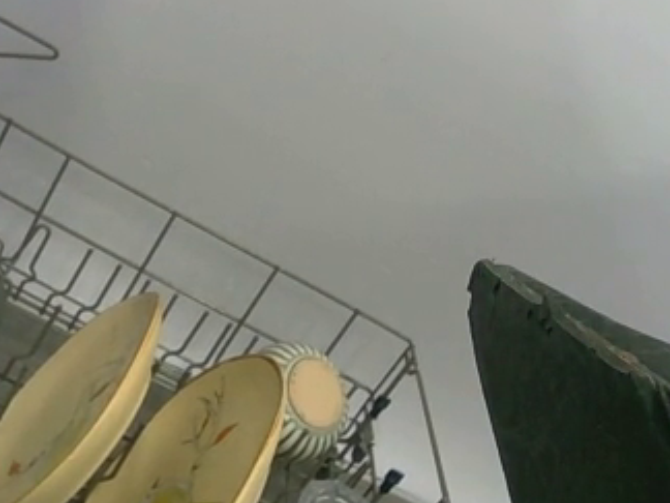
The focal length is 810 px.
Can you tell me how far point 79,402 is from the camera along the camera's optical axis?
0.467 meters

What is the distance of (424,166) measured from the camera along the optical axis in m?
0.757

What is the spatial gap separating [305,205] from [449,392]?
254 mm

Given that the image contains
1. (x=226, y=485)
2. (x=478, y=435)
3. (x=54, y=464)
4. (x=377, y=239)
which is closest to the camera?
(x=54, y=464)

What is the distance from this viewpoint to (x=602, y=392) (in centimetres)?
10.2

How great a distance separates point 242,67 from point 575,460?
638 mm

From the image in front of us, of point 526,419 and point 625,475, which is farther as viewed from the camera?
point 526,419

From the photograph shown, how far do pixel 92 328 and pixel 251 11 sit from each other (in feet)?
1.033

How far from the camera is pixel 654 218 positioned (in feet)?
2.608

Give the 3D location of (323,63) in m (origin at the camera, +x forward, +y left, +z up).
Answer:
(0.711, 0.011, 0.167)

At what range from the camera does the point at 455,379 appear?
2.809 ft

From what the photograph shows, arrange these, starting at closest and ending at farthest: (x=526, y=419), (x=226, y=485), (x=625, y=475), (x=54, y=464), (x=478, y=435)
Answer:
(x=625, y=475)
(x=526, y=419)
(x=54, y=464)
(x=226, y=485)
(x=478, y=435)

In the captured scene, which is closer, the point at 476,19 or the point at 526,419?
the point at 526,419

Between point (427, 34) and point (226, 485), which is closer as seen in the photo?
point (226, 485)

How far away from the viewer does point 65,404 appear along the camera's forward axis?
47.6 centimetres

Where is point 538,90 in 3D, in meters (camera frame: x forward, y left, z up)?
(0.734, -0.180, 0.144)

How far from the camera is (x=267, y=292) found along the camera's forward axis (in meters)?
0.794

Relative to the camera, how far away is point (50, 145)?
0.713 m

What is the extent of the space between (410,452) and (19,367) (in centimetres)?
41.9

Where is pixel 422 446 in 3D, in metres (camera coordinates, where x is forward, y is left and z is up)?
(0.885, -0.090, -0.203)

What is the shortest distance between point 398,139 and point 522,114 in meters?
0.113

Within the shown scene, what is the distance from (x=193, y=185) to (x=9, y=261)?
0.626ft

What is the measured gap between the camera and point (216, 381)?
56.4 cm
